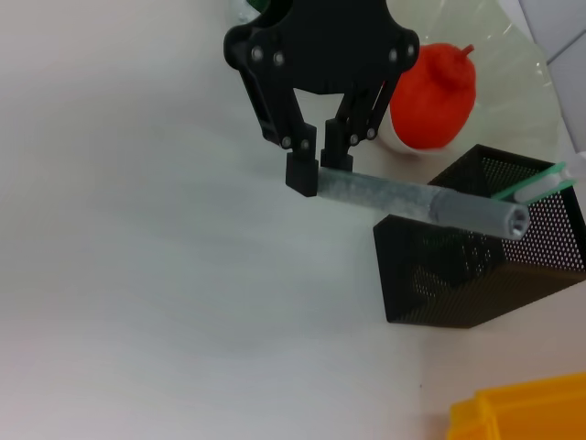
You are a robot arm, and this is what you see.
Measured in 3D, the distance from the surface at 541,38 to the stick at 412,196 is 49 centimeters.
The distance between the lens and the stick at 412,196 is 21 centimeters.
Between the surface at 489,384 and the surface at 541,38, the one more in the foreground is the surface at 489,384.
